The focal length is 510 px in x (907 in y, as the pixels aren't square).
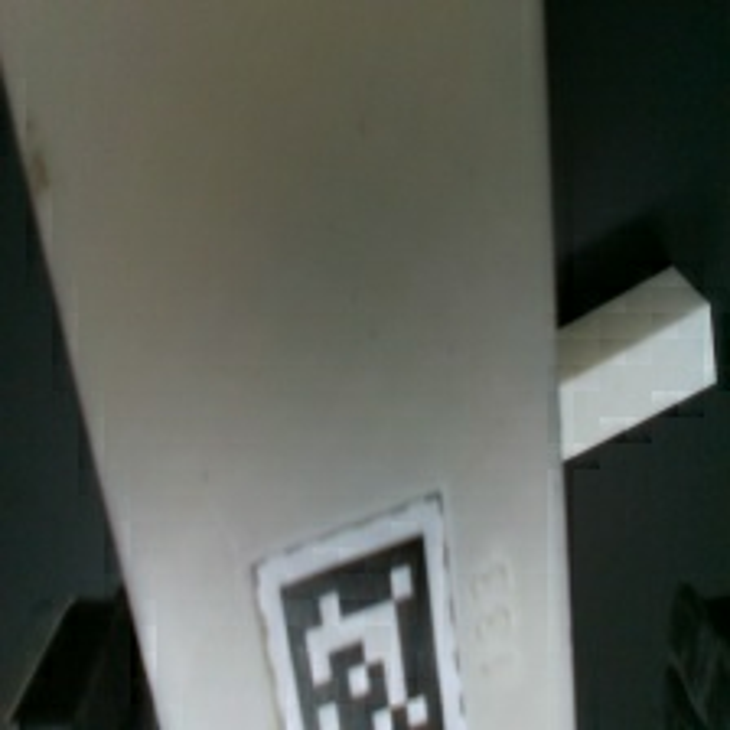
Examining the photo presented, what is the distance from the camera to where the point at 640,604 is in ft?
0.890

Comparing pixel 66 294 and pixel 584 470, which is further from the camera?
pixel 584 470

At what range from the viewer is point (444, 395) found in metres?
0.066

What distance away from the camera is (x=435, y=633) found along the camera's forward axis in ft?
0.239

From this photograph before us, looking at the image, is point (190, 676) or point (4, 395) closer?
point (190, 676)

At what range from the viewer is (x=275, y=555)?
70 mm

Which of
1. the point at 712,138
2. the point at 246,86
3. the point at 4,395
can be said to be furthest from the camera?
the point at 4,395

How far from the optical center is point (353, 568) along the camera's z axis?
0.070 meters

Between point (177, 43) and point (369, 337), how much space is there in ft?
0.093

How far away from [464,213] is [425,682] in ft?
0.127

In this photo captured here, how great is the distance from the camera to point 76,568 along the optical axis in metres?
0.274

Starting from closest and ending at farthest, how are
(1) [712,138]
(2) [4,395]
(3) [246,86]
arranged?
(3) [246,86], (1) [712,138], (2) [4,395]

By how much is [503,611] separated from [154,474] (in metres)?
0.048

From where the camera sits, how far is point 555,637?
0.074 meters

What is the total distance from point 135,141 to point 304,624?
0.135 feet

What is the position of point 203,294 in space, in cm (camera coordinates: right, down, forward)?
(-2.0, -0.4, 6.2)

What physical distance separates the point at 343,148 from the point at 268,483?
2.6 cm

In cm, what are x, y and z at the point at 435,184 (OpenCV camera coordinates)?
(0.8, -1.2, 6.0)

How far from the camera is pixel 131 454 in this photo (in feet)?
0.217

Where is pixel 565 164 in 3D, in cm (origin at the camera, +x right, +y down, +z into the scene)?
(8.4, -4.7, 22.3)

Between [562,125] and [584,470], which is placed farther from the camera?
[584,470]

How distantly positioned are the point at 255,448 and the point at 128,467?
0.016 meters

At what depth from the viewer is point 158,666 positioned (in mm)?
73
